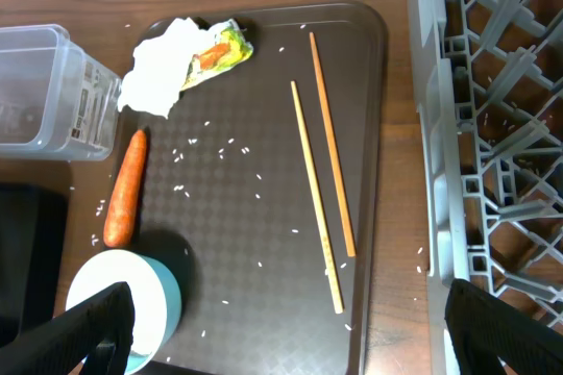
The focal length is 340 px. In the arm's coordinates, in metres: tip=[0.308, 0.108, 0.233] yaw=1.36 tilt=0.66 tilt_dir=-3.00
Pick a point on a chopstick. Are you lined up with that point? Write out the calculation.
Chopstick: at (334, 285)
Spot straight below the gripper: (358, 266)
Offset right in the image ≈ -0.024 m
Offset up in the image ≈ -0.018 m
Image right, in the arm's axes = (cos(yaw), sin(yaw)) = (cos(1.36), sin(1.36)) = (0.209, 0.978)
Image up, in the arm's axes = (-sin(yaw), cos(yaw)) = (-0.978, 0.209)
Move = offset right * image right + offset up * image up = -0.024 * (0.209, 0.978) + (-0.018) * (-0.978, 0.209) = (0.013, -0.027) m
Target = tip + move = (0.308, 0.108) + (0.013, -0.027) = (0.321, 0.081) m
Length of the move = sqrt(0.013^2 + (-0.027)^2) = 0.030 m
Lined up (within 0.02 m)? 0.030 >= 0.02, so no
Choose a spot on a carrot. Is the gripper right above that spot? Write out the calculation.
Carrot: at (119, 228)
Spot straight below the gripper: (358, 266)
Offset right in the image ≈ -0.254 m
Offset up in the image ≈ 0.037 m
Image right, in the arm's axes = (cos(yaw), sin(yaw)) = (cos(1.36), sin(1.36)) = (0.209, 0.978)
Image up, in the arm's axes = (-sin(yaw), cos(yaw)) = (-0.978, 0.209)
Move = offset right * image right + offset up * image up = -0.254 * (0.209, 0.978) + 0.037 * (-0.978, 0.209) = (-0.089, -0.241) m
Target = tip + move = (0.308, 0.108) + (-0.089, -0.241) = (0.219, -0.133) m
Length of the move = sqrt((-0.089)^2 + (-0.241)^2) = 0.257 m
Lined up (within 0.02 m)? 0.257 >= 0.02, so no
